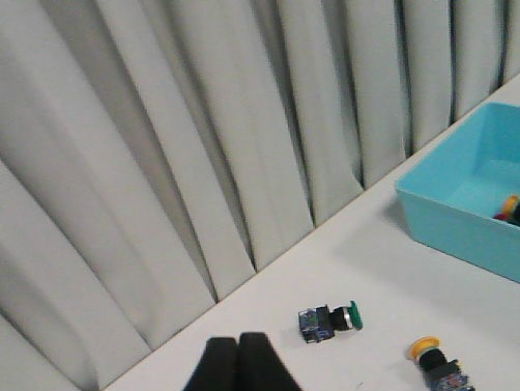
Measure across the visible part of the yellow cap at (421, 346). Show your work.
Real size: about 3.9 cm
Opposite edges: (408, 355), (436, 337)
Size in pixels = sqrt((436 - 408)^2 + (355 - 337)^2) = 33 px
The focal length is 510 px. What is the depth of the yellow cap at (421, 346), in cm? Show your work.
Depth = focal length * real size / size in pixels = 510 * 3.9 / 33 = 60.3 cm
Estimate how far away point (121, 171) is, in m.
0.552
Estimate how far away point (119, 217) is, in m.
0.578
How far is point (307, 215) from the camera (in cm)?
79.1
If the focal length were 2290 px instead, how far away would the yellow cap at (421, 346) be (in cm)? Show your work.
Depth = focal length * real size / size in pixels = 2290 * 3.9 / 33 = 270.6 cm
